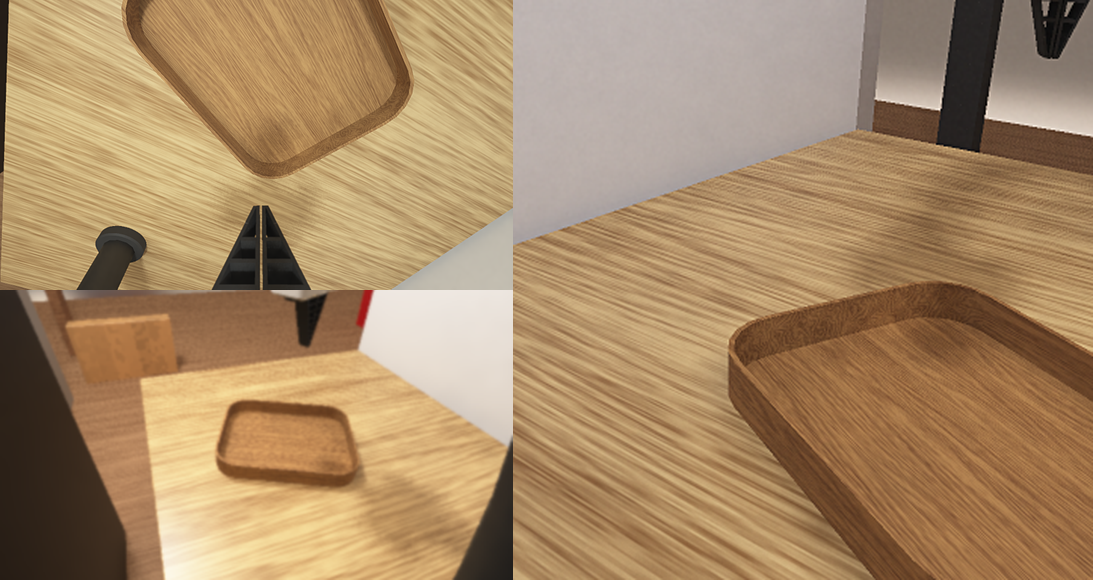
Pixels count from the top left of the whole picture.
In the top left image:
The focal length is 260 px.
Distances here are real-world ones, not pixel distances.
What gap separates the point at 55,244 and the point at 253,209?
59.2 centimetres

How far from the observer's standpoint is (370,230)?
0.490 m

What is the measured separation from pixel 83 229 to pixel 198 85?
15.18 inches

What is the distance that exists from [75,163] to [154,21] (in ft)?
0.888

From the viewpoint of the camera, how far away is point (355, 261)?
53.9cm

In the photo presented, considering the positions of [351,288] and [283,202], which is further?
[351,288]

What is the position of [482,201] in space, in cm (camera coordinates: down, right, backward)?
(9.9, 39.2, -44.8)

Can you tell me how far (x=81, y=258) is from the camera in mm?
546

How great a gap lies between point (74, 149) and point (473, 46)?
1.861 feet

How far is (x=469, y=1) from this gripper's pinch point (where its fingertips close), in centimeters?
34.8

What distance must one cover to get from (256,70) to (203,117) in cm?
9.0

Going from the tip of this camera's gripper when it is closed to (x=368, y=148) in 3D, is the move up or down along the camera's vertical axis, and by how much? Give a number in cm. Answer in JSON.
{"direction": "up", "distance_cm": 3.0}

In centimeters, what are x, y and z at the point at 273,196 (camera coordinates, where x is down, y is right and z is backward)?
(8.9, 2.9, -44.7)

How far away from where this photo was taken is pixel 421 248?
51.4cm

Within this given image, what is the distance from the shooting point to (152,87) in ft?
1.135

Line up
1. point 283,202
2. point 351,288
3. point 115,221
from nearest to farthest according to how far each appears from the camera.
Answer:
point 283,202, point 115,221, point 351,288

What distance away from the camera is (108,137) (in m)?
0.388

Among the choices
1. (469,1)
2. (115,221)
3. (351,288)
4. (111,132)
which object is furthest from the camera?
(351,288)

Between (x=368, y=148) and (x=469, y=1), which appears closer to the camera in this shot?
(x=469, y=1)

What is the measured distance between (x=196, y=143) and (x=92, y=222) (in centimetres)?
27.9

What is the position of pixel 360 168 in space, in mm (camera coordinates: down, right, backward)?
(38, 167, -413)

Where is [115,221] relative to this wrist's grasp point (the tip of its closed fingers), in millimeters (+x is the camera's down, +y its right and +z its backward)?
(108, -267, -358)

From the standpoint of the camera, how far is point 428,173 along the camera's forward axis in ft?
1.367

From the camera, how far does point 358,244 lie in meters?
0.511

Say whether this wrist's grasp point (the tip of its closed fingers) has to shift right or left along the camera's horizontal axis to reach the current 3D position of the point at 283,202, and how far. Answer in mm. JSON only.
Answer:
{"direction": "right", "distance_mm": 45}

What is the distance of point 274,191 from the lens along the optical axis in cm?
44.1

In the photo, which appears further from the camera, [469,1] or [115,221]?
[115,221]
